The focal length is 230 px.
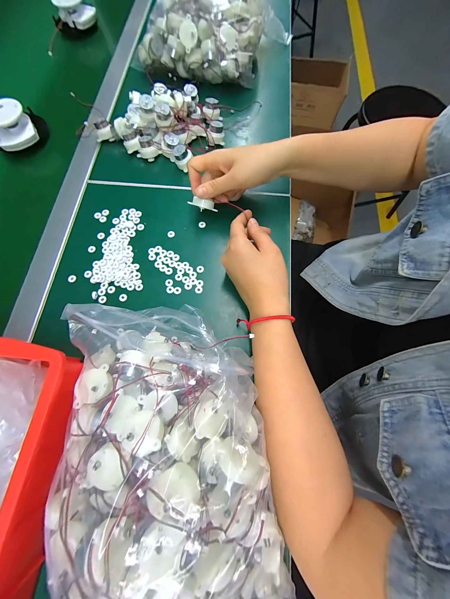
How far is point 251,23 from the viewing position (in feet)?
1.300

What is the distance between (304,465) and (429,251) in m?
0.230

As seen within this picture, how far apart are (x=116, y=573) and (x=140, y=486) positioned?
42mm

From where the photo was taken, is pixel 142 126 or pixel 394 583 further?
pixel 142 126

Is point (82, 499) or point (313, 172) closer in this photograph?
point (82, 499)

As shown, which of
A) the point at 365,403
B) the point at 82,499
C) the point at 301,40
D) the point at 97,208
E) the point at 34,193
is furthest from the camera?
the point at 301,40

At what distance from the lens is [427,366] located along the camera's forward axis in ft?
0.678

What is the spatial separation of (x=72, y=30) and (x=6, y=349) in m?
0.725

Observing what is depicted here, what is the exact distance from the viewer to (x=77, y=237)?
0.350 meters

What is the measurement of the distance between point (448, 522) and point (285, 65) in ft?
2.346

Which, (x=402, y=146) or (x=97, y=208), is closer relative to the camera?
(x=402, y=146)

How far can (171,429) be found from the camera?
0.194 metres

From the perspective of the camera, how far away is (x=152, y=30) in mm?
407

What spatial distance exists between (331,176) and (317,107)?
115.1 cm

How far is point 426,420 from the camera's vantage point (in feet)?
0.583

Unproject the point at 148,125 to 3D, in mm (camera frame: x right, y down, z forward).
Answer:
(-133, -302, 390)

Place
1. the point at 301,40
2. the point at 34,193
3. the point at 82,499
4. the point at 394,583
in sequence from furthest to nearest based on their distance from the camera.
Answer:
the point at 301,40
the point at 34,193
the point at 82,499
the point at 394,583

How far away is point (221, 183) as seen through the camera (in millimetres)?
302

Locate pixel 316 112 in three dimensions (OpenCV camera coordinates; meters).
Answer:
(0.462, -0.947, 1.138)

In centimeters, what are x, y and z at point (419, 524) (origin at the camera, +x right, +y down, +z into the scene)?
(13.5, 15.6, 15.6)

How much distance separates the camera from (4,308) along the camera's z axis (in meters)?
0.433

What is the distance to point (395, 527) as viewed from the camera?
0.173m

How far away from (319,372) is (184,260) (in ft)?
0.980
